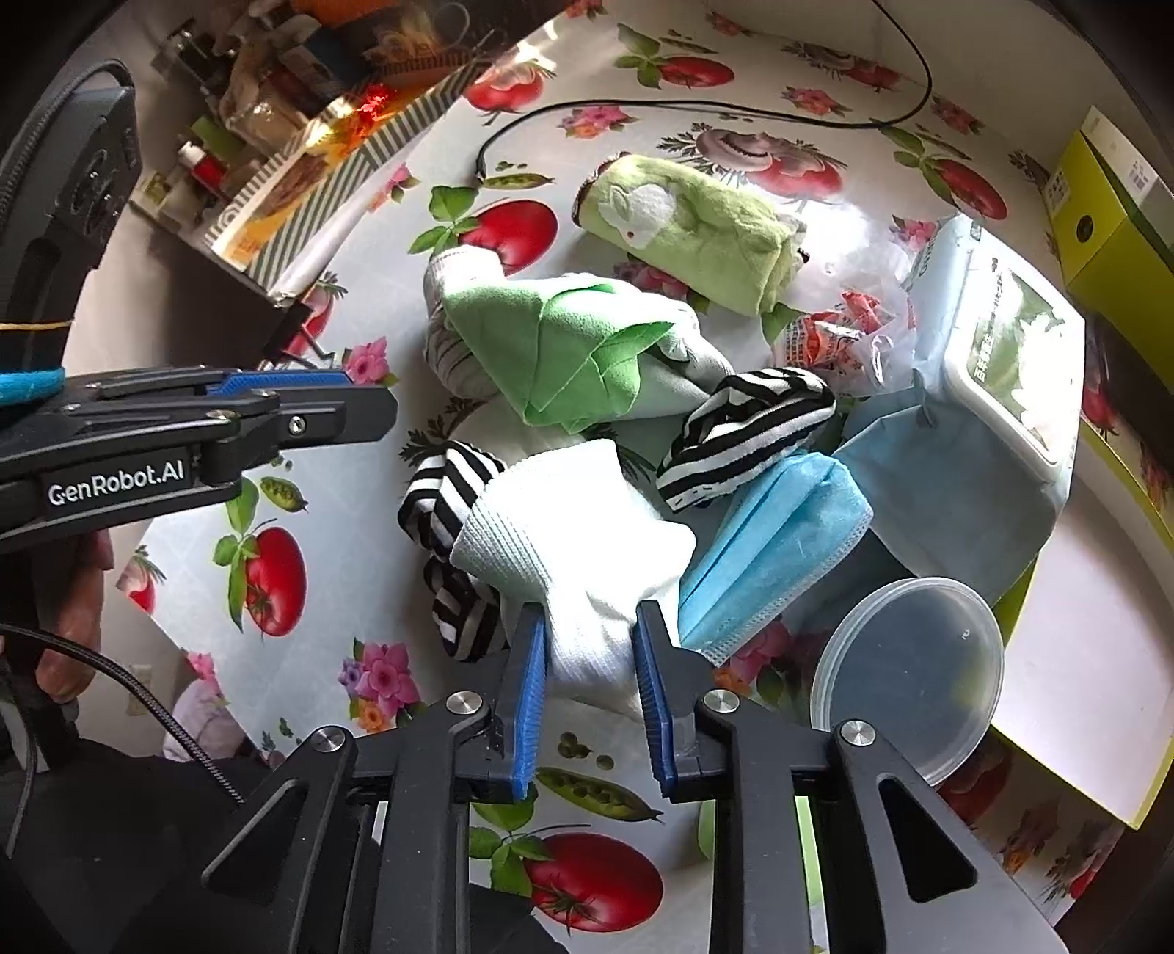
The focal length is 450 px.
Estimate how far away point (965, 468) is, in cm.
11.4
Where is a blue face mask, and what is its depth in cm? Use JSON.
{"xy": [771, 551], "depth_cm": 13.2}
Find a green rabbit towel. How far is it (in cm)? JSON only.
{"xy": [690, 221], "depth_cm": 18.1}
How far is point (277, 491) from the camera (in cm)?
24.0
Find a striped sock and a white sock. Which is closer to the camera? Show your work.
Striped sock: at (448, 492), depth ≈ 15.3 cm
White sock: at (580, 544), depth ≈ 11.9 cm
Depths: 11.9 < 15.3
Closer: white sock
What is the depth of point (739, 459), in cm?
14.3
